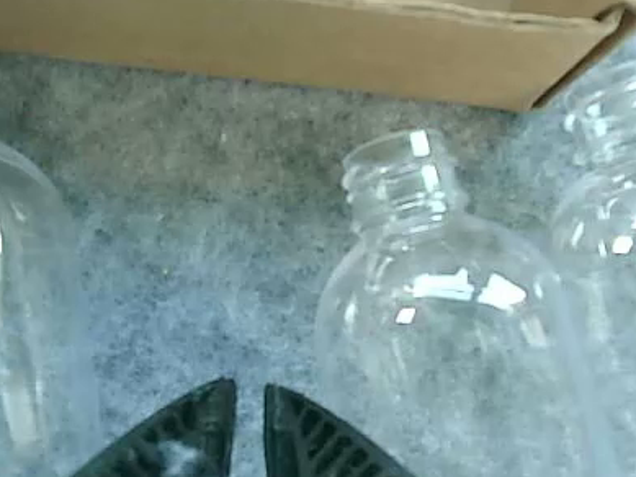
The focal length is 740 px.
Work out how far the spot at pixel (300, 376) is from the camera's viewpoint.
13.7 centimeters.

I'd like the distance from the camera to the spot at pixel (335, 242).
14.3 centimeters.

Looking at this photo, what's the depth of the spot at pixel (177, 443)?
10.4 centimeters.

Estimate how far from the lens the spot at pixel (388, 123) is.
14.8 centimeters.

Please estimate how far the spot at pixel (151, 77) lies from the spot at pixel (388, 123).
4.8 centimeters.

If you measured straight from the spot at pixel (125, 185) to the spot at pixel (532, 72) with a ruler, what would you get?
7.8 centimeters.

